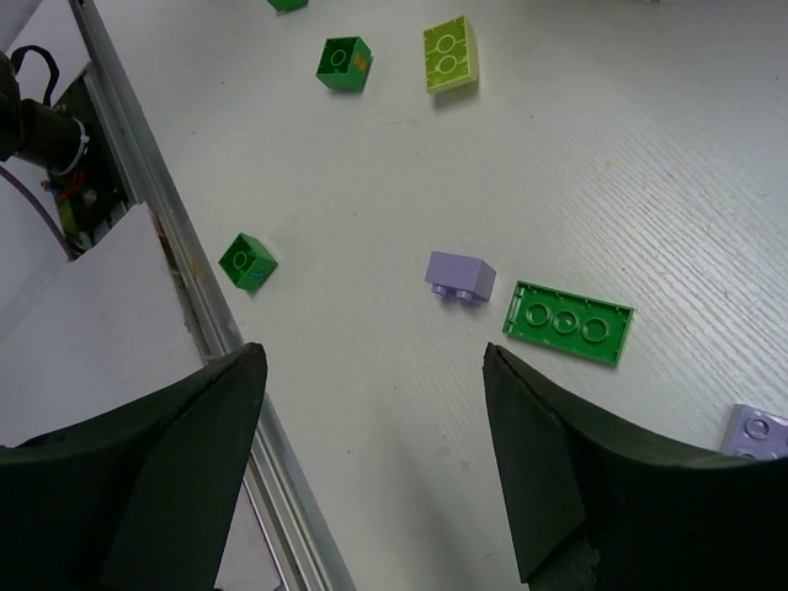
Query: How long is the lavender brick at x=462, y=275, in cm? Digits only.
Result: 4
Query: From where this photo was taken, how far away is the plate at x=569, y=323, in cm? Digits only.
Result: 27
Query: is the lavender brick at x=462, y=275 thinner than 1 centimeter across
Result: No.
